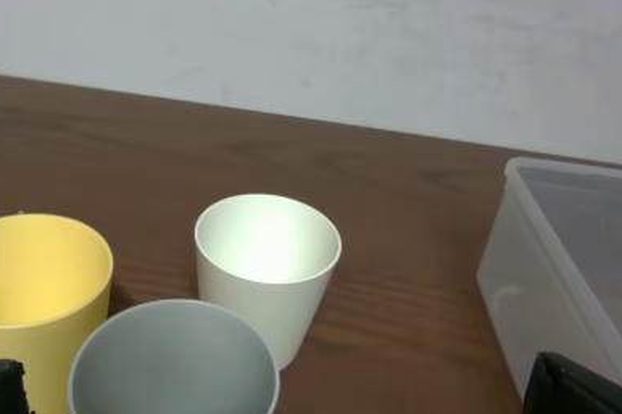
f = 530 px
Q1. Robot self-check: advance 6.1 centimetres in gripper direction; still short of the grey cup at column 174, row 376?
A1. Yes

Q2. Along the direction of approach, how far does the yellow cup at column 21, row 271 lie ahead of the tips? Answer in centimetres. Number only.
A2. 15.4

Q3. distance left right from fingers to the yellow cup at column 21, row 271? Answer in centimetres.
A3. left by 12.7

Q4. From the wrist camera, does the grey cup at column 174, row 376 show up left or right of the gripper?
A4. left

